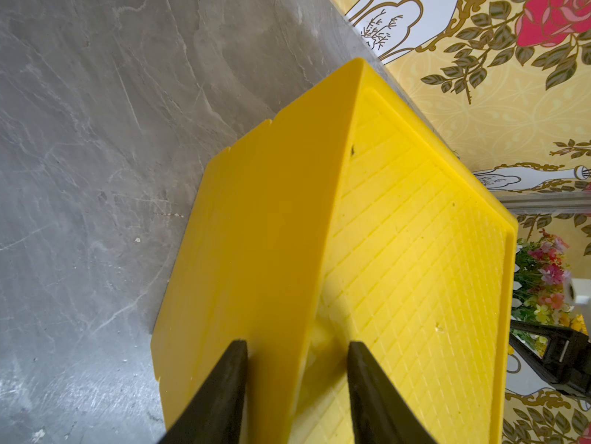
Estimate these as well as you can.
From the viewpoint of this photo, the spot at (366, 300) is 4.1 in away.
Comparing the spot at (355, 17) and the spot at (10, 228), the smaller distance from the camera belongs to the spot at (10, 228).
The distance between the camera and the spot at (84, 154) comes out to 8.5 in.
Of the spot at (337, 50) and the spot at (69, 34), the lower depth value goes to the spot at (69, 34).
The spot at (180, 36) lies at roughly 10.3 in from the camera.
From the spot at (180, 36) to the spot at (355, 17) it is 12.4 in.
